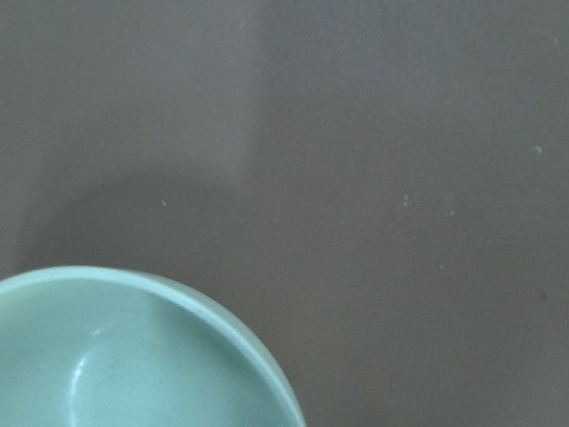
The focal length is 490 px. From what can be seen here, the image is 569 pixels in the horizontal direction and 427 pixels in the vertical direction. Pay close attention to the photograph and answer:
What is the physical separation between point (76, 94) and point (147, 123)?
33mm

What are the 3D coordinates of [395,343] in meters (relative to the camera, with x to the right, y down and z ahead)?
(0.044, 0.052, 0.195)

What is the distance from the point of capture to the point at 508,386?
19.2 centimetres

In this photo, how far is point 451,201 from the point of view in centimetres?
19.0

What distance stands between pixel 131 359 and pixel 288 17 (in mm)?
150

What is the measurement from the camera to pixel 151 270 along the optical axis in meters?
0.202

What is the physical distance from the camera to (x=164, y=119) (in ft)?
0.649

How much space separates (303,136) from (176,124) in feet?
0.172

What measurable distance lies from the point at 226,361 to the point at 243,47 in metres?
0.125

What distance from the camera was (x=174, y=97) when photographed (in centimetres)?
19.7

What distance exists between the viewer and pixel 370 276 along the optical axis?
194 mm

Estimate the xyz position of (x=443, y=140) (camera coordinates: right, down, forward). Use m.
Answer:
(0.061, -0.028, 0.189)

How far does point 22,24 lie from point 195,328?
0.147m

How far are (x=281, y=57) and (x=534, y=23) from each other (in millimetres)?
95

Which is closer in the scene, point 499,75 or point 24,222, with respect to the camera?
point 499,75

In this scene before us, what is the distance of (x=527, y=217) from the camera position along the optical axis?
0.188 meters

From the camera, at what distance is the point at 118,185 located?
0.661 feet

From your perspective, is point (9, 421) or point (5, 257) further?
point (5, 257)

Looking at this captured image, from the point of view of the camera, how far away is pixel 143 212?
0.660 feet

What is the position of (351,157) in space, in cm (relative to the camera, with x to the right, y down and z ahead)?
(2.6, -2.2, 19.2)
